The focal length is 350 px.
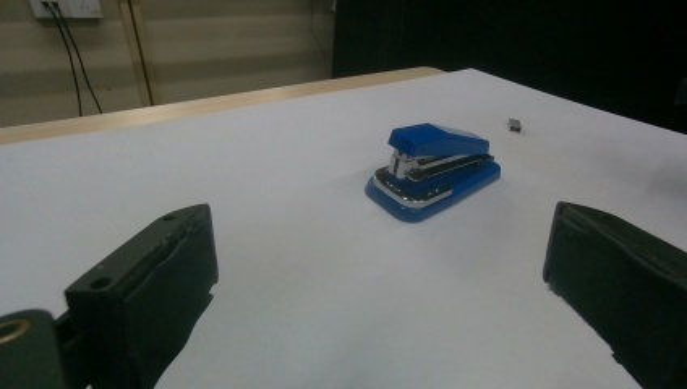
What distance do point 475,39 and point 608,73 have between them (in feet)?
1.19

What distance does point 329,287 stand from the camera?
0.21 m

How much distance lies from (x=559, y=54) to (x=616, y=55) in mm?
115

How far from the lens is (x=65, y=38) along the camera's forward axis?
1.08 meters

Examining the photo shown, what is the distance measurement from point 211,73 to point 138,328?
1.57 meters

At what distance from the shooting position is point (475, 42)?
3.258 feet

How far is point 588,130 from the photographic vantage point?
45.9cm

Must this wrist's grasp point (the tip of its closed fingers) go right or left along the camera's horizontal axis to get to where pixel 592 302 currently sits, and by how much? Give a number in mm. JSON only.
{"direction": "right", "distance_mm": 43}

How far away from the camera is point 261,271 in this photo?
0.696ft

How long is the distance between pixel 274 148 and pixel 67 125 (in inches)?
9.34

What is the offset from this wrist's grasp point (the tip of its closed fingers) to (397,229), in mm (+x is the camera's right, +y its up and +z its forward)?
(30, -18, 144)

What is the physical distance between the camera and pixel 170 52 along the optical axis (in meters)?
1.32

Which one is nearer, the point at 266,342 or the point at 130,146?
the point at 266,342

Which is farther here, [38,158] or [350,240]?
[38,158]

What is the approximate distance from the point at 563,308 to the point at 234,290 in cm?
19.5

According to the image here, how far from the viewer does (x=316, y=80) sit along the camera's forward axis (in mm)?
1788

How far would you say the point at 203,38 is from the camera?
1.37 metres

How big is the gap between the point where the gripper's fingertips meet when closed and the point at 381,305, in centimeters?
10.4

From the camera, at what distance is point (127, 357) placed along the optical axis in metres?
0.06

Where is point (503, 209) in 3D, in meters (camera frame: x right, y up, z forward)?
(0.132, -0.012, 0.290)

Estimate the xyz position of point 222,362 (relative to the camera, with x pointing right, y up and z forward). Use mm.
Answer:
(-57, -79, 165)

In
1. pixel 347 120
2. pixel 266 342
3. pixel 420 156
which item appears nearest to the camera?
pixel 266 342

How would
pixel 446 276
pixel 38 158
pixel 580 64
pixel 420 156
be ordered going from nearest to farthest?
pixel 446 276, pixel 420 156, pixel 38 158, pixel 580 64

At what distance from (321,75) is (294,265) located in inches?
67.30

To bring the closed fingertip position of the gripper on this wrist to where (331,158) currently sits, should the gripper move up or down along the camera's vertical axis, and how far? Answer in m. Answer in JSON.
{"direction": "up", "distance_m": 0.042}

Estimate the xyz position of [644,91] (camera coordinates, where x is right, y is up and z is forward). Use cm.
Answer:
(60.0, 20.7, 69.7)

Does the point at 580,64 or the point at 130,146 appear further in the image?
the point at 580,64
